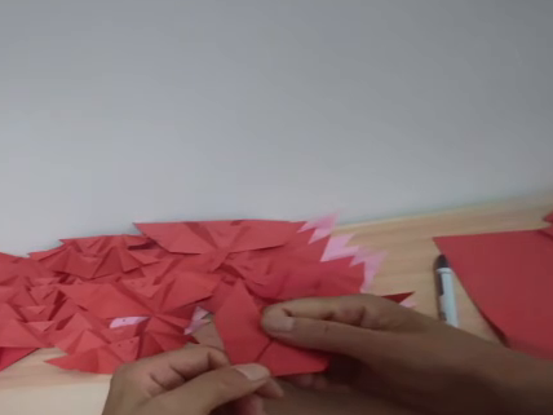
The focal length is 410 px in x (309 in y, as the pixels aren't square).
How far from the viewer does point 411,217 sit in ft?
1.426

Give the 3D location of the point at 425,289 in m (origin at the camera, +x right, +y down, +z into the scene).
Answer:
(0.101, 0.080, 0.363)

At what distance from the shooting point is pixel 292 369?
21.7 centimetres

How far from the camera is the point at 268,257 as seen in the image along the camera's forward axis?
35.7 cm

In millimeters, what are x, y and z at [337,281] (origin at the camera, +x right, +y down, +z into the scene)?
(45, 71, 347)

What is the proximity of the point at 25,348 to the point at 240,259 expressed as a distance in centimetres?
19.6

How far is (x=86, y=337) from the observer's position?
0.275m

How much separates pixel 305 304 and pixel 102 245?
17.8 cm

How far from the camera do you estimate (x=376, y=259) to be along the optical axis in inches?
14.46

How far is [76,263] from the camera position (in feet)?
1.048

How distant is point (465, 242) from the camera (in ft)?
1.353

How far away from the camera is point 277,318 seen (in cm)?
23.7

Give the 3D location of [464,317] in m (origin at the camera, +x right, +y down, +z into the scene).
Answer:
(0.117, 0.099, 0.338)

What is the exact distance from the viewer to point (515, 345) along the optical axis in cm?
31.9
